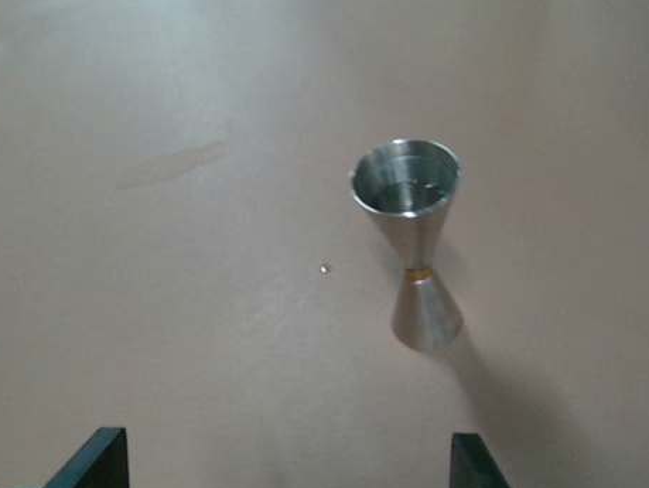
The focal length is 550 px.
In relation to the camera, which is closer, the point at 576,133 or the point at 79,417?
the point at 79,417

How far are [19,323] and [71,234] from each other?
87mm

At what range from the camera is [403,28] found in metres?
0.544

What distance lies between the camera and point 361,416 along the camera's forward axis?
0.295 meters

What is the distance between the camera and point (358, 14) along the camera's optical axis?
58.1 centimetres

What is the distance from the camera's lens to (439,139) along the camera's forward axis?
426mm

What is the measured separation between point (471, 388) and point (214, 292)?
18.1 cm

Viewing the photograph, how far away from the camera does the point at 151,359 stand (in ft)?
1.153

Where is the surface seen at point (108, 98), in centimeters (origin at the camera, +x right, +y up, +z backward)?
(-23.3, 15.7, -58.9)

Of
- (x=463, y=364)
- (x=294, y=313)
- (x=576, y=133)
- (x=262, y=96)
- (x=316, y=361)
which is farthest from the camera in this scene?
(x=262, y=96)

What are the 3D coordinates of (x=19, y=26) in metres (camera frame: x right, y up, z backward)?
(-0.442, 0.315, -0.790)

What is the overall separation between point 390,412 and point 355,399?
0.021 m

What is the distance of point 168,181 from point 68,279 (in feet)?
0.373

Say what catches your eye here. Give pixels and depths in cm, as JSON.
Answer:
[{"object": "jigger", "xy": [412, 239], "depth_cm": 24.4}]

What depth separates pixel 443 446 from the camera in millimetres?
275

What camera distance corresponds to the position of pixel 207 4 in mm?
688

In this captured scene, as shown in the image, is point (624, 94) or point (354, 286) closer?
point (354, 286)

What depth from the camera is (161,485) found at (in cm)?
29.6
